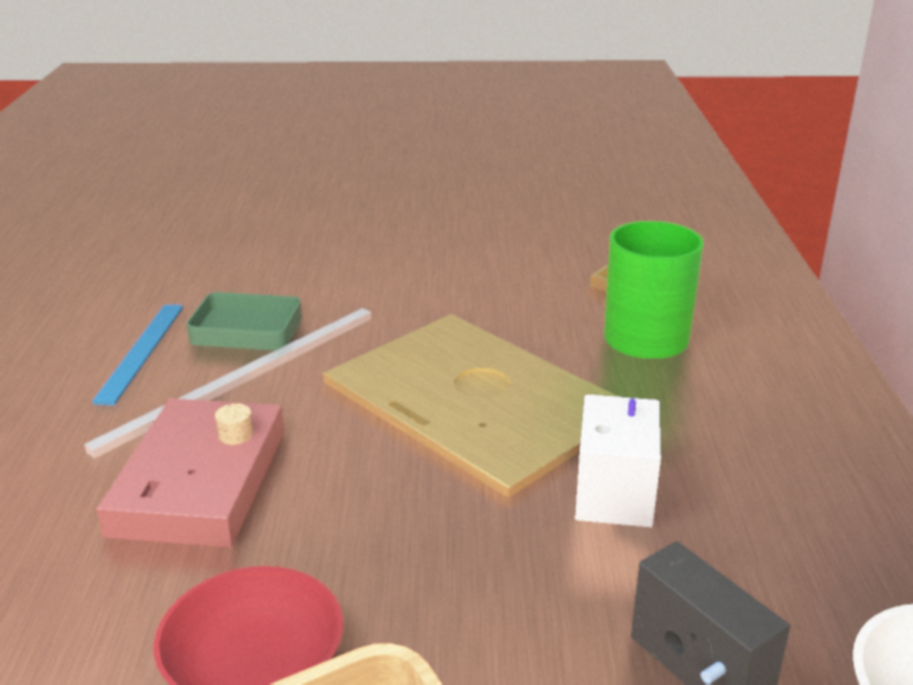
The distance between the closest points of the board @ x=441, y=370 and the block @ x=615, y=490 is 0.7 cm.
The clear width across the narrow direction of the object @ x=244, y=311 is 6.1 cm.
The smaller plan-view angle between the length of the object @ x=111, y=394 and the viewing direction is 6°.
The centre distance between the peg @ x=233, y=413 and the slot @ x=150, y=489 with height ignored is 7.4 cm.
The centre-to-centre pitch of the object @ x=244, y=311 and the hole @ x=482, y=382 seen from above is 22.5 cm.
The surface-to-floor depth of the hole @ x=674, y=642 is 0.8 cm.
